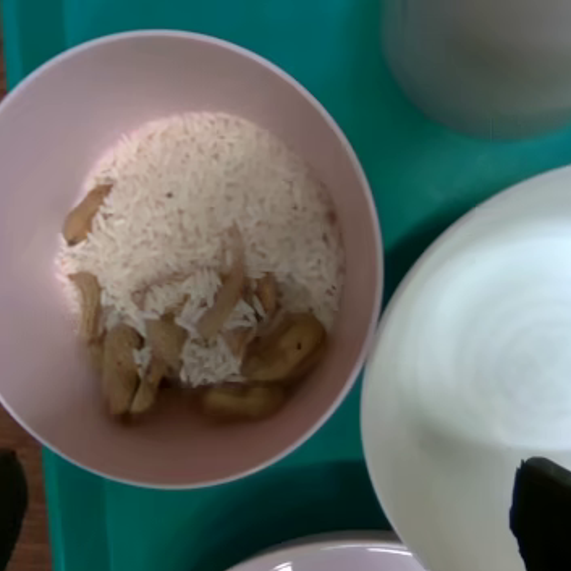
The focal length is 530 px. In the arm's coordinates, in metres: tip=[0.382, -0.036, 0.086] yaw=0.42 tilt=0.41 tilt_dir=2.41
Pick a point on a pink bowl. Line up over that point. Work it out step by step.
Pink bowl: pixel (133, 78)
Where the gripper would land: (299, 398)
Error right in the picture ≈ -0.049 m
Error up in the picture ≈ 0.090 m
Picture right, in the arm's axes = (cos(yaw), sin(yaw)) = (cos(0.42), sin(0.42)) = (0.913, 0.408)
Picture up, in the arm's axes = (-sin(yaw), cos(yaw)) = (-0.408, 0.913)
Move = error right · picture right + error up · picture up = -0.049 · (0.913, 0.408) + 0.090 · (-0.408, 0.913) = (-0.081, 0.062) m
New position = tip + move = (0.382, -0.036) + (-0.081, 0.062) = (0.301, 0.026) m
Distance to move = √((-0.081)² + 0.062²) = 0.102 m
Lined up before moving (within 0.02 m)? 0.102 ≥ 0.02, so no
